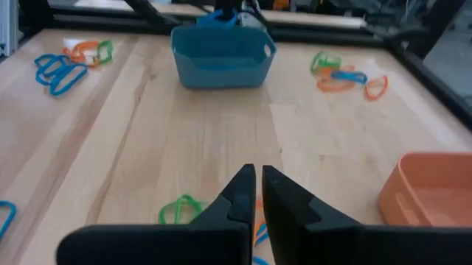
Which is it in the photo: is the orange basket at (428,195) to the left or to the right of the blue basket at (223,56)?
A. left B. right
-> B.
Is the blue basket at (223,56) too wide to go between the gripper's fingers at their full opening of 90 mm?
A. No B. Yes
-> B.
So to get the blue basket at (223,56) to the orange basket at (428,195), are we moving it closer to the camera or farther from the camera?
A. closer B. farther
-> A.
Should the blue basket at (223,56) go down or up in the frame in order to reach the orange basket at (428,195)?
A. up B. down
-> B.
